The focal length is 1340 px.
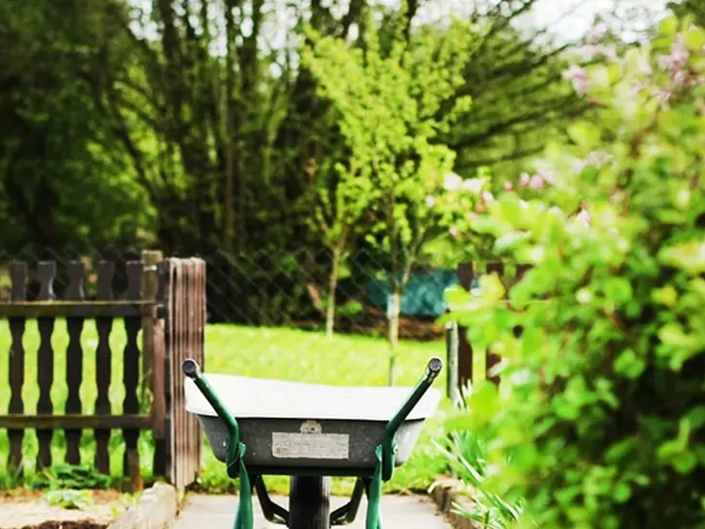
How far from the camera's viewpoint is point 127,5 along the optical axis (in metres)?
20.2

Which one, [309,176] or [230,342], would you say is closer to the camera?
[230,342]

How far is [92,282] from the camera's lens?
1891 cm

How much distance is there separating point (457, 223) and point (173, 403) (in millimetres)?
6387

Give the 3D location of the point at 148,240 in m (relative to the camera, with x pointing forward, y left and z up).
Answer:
(24.57, 3.76, 0.43)

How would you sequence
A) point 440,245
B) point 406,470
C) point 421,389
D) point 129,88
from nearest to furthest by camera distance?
point 421,389 → point 406,470 → point 440,245 → point 129,88

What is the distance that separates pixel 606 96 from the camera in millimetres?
2674

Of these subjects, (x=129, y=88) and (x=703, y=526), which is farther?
(x=129, y=88)

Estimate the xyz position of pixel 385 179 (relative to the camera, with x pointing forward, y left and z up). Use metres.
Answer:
(12.22, -0.30, 0.78)

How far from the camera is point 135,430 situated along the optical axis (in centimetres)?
709

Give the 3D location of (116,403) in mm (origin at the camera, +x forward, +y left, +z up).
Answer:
(10012, 1773, -1038)

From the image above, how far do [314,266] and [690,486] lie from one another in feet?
51.5

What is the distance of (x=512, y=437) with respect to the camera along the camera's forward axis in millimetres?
2642

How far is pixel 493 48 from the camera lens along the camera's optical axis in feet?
62.1

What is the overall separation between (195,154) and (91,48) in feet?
9.73

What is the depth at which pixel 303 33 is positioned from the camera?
58.4 feet

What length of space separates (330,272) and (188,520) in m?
11.4

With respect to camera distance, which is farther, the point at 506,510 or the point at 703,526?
the point at 506,510

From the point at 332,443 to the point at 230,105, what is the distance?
14991 millimetres

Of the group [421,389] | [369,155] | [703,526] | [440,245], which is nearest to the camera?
[703,526]

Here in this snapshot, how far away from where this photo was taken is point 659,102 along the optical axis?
8.76ft

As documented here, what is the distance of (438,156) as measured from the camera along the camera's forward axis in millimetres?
12033

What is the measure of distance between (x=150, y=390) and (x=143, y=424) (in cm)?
23
